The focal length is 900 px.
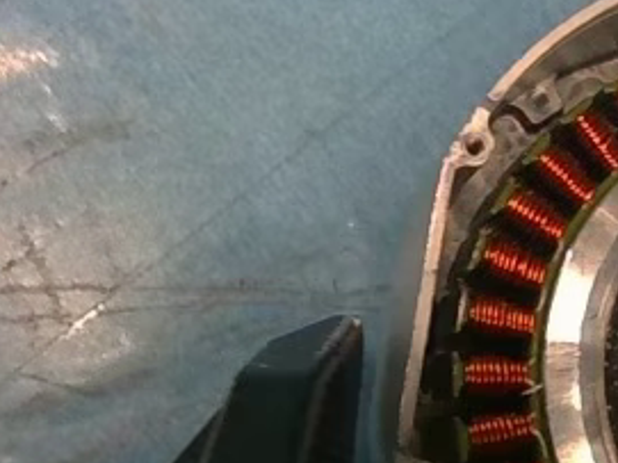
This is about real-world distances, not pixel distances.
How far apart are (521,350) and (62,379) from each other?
0.189 feet

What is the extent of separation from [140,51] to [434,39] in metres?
0.042

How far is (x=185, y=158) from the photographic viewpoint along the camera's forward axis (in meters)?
0.124

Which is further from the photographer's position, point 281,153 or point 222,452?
point 281,153

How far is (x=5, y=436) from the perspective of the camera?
116 millimetres

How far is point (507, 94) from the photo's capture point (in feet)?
0.341

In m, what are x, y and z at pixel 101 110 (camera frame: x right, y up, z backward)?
(-0.027, 0.016, -0.124)

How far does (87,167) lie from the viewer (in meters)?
0.122

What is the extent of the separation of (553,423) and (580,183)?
28 millimetres

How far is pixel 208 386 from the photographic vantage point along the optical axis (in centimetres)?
12.0

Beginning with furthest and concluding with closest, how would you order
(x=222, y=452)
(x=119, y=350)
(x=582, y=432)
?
(x=119, y=350), (x=582, y=432), (x=222, y=452)

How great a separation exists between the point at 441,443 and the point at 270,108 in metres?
0.053

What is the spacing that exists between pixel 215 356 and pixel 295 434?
0.153ft

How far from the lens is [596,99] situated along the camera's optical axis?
106mm

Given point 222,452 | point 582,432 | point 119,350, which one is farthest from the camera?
point 119,350

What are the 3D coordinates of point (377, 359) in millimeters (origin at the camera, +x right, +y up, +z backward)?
(9, -17, -119)

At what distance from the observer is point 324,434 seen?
81 millimetres

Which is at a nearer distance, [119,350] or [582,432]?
[582,432]

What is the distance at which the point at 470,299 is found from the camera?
0.102 metres

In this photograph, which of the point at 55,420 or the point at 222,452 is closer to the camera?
the point at 222,452

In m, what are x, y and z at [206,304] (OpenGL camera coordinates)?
(-0.013, -0.010, -0.121)

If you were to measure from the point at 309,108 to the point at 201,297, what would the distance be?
3.0 cm

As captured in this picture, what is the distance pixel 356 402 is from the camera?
10.0 cm
